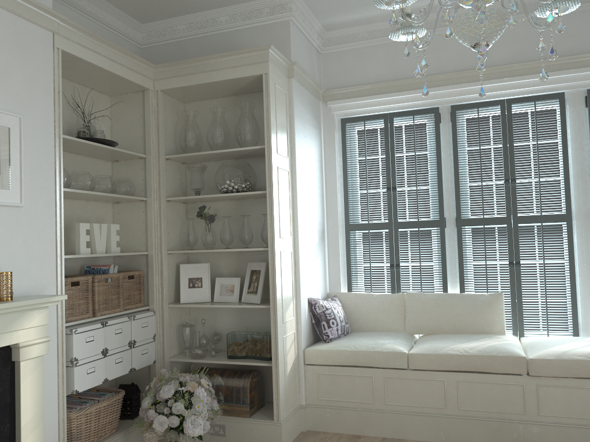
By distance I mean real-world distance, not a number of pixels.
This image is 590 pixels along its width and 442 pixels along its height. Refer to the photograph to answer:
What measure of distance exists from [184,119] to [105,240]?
116cm

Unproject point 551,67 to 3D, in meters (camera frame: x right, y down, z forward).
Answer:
(2.05, -1.23, 4.08)

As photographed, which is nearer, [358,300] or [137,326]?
[137,326]

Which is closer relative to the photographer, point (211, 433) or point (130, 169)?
point (211, 433)

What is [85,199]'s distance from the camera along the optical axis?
3653 mm

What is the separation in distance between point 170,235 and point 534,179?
293 cm

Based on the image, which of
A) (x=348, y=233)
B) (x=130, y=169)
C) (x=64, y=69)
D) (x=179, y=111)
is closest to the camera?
(x=64, y=69)

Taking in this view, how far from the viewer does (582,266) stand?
4.00 m

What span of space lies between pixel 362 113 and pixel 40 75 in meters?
2.67

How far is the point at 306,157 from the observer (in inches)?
166

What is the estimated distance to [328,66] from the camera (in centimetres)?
472

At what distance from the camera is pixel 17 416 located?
2.51 meters

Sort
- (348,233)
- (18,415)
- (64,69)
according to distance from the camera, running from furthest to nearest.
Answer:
(348,233)
(64,69)
(18,415)

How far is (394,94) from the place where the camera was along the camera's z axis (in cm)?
447

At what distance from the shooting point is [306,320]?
13.1 ft

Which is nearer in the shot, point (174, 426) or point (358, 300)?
point (174, 426)

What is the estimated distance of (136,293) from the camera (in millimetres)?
3767

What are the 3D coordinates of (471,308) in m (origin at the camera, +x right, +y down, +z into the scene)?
(1.41, 0.70, 4.09)

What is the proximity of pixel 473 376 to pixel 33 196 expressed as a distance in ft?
9.84

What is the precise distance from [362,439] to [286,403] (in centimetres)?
62

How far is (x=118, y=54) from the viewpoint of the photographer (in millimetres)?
3546

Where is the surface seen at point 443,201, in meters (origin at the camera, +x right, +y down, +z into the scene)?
(1.25, -0.16, 4.31)

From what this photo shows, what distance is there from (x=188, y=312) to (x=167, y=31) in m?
2.38
